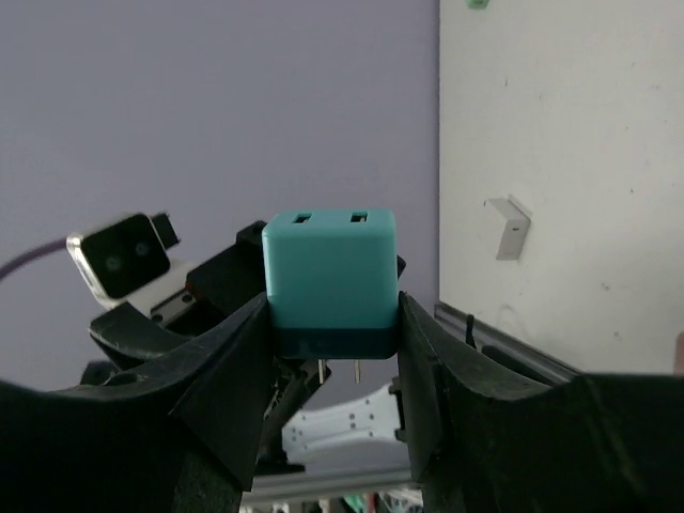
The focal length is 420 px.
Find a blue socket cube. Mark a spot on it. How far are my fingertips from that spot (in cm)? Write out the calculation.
Where the fingertips would meet: at (335, 306), depth ≈ 14.9 cm
Blue socket cube: at (328, 259), depth ≈ 12.4 cm
Forward = object depth − fingertip depth = 12.4 − 14.9 = -2.5 cm
Right of the fingertips ≈ -0.1 cm
Down from the fingertips ≈ -1.7 cm
Straight-line distance = √(forward² + right² + down²) = √((-2.5)² + (-0.1)² + (-1.7)²) = 3.0 cm
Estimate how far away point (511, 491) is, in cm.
5.4
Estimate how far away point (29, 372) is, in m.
0.653
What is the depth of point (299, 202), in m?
0.710
